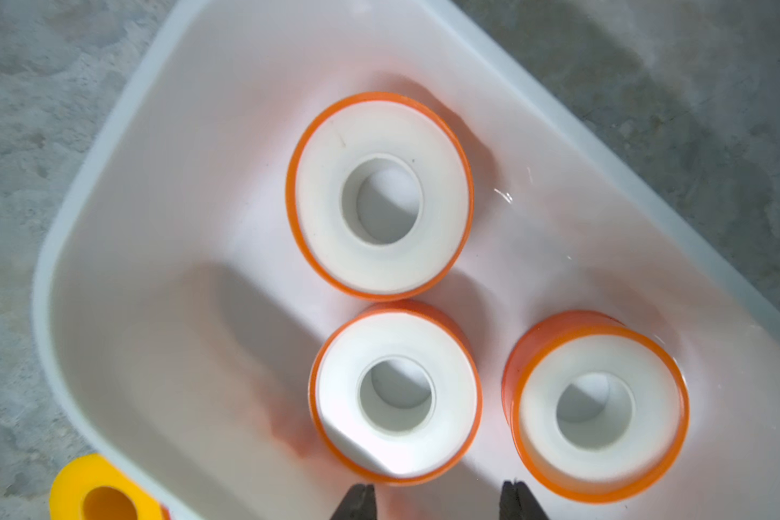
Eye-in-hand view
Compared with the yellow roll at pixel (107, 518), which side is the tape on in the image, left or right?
Right
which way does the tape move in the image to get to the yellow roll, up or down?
Down
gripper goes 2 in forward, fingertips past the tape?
No
